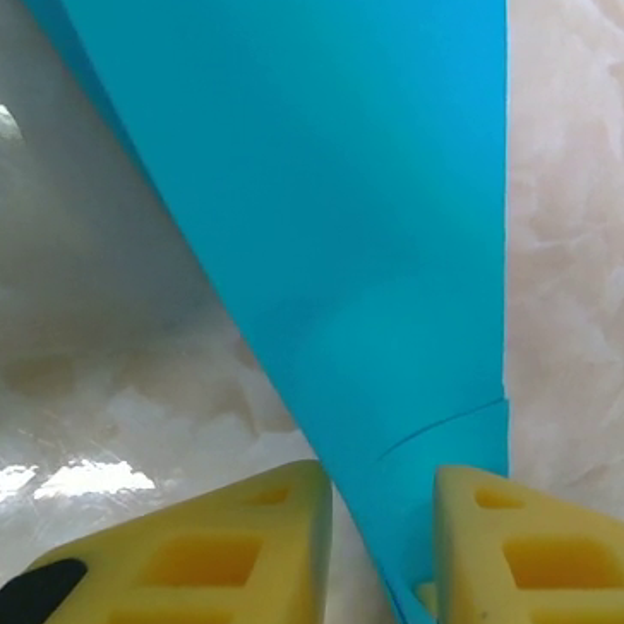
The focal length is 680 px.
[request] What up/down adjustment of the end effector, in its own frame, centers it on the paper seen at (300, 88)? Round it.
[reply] You need 5 centimetres up.
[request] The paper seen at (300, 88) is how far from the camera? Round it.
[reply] The depth is 10 centimetres.
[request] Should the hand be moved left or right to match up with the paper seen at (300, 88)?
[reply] Hmm, left.
